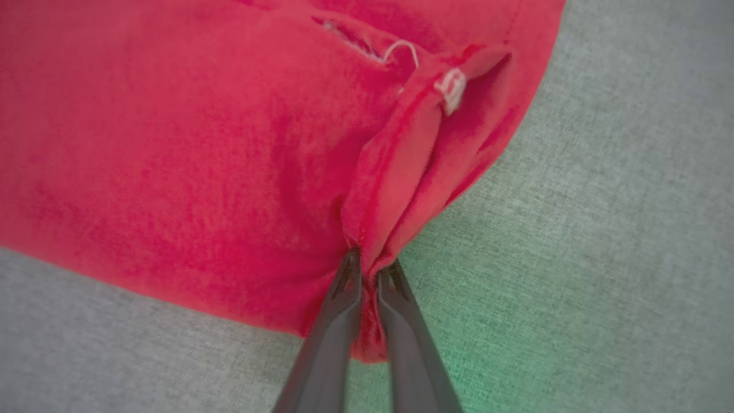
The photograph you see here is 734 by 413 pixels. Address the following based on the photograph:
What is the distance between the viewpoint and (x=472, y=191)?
0.091 m

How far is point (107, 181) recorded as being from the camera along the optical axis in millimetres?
83

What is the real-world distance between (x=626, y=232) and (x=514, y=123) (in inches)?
2.23

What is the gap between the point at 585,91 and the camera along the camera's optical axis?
95mm

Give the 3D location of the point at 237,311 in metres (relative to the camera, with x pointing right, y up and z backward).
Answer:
(-0.040, -0.032, -0.086)

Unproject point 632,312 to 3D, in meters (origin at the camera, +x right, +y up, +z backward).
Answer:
(0.094, -0.037, -0.096)

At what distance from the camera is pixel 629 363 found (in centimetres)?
9.6

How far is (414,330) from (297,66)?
0.254 ft

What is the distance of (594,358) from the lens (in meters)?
0.095

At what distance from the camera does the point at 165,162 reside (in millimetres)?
83

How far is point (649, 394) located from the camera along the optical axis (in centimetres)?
9.7

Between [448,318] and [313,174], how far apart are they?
0.063 metres

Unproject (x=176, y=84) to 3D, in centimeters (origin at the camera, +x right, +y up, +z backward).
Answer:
(-5.7, 3.7, -8.3)

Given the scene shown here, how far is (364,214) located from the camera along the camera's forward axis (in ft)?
0.257

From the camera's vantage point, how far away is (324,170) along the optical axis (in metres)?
0.083

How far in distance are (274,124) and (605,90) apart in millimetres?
113

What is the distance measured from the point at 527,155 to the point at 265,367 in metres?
0.109

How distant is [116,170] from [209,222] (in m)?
0.033
